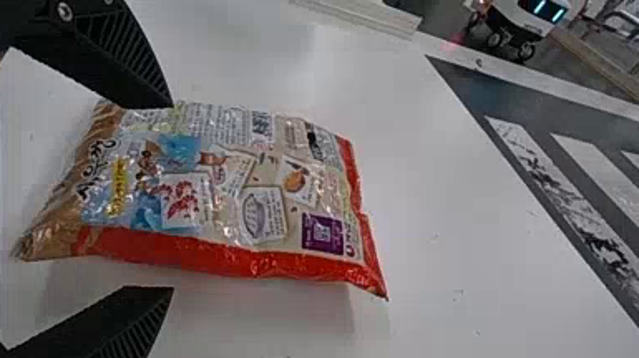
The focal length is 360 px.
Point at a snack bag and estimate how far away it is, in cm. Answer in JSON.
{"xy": [206, 188], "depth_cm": 22.6}
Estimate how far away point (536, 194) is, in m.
2.133
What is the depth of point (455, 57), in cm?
342.1
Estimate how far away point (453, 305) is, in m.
0.296
